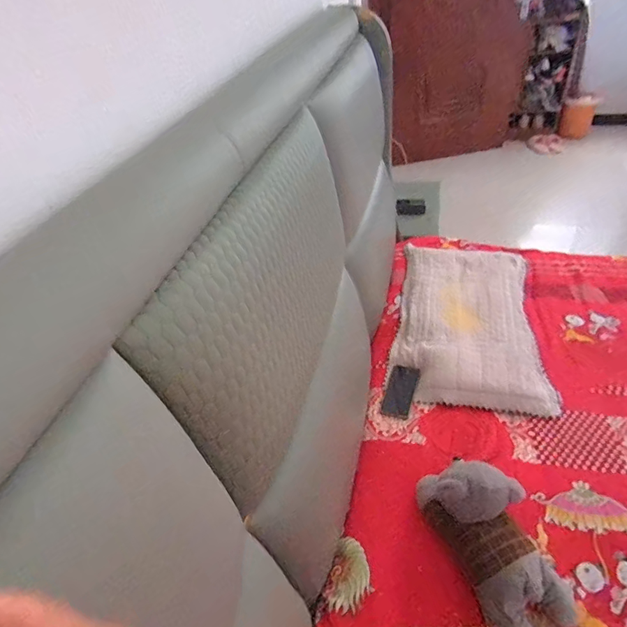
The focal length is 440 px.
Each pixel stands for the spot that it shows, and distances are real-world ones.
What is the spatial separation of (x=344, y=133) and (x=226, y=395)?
0.999 meters

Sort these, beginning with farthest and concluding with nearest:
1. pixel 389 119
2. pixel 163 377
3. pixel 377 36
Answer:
pixel 389 119, pixel 377 36, pixel 163 377

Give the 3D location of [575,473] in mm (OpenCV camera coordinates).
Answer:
(584, 355, 982)

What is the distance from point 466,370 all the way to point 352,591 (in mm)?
582

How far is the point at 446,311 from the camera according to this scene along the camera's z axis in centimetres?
132.9

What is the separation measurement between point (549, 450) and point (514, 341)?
0.326 meters

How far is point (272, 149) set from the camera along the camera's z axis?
2.233 ft

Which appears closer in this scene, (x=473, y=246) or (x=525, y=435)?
(x=525, y=435)

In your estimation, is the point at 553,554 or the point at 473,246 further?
the point at 473,246

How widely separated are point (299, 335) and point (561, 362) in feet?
2.880

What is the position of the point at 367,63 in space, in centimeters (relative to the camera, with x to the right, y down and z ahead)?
(15.9, -73.4, 129.7)

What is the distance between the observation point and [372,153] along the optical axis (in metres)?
1.394

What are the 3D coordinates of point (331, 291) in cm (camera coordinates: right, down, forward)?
(3.5, -4.3, 87.1)

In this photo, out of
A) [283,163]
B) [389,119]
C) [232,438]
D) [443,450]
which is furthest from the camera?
[389,119]

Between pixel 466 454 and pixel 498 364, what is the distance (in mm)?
266

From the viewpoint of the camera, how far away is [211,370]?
47.0 cm

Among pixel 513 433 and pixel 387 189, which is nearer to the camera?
pixel 513 433

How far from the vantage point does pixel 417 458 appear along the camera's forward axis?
1025 mm

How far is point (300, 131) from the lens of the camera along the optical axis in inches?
30.42

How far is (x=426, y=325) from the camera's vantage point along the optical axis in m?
1.292

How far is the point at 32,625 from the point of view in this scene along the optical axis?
201 millimetres

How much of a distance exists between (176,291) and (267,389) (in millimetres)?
194

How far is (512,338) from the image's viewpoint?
1.242 meters
